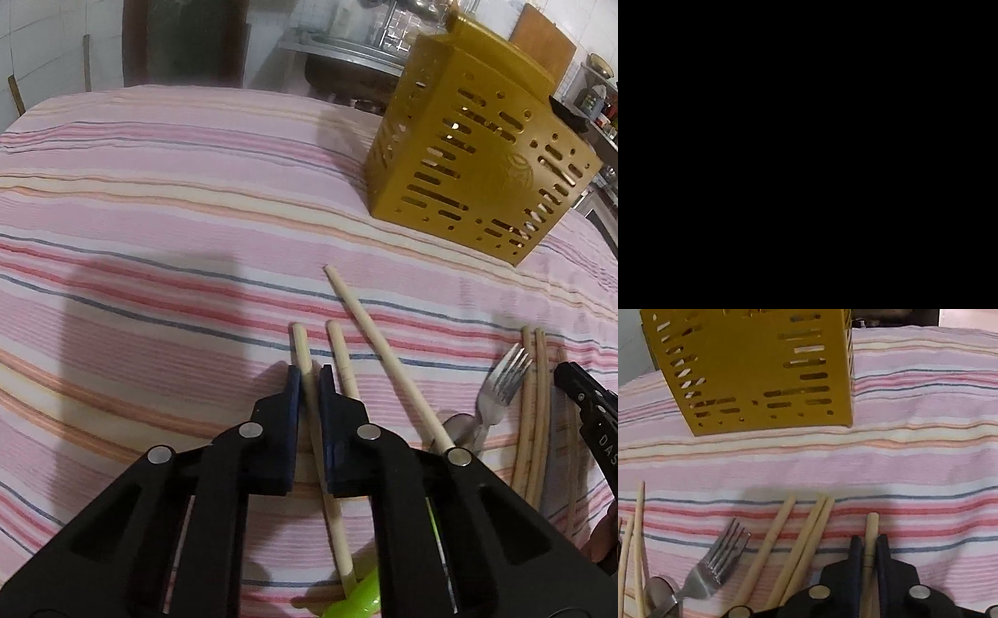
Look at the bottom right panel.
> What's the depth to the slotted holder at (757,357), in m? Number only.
0.16
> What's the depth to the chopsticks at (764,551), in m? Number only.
0.13
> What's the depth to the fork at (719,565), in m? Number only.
0.13
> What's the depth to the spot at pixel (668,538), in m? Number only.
0.15
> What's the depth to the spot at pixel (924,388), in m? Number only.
0.20
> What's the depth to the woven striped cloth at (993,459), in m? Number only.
0.14
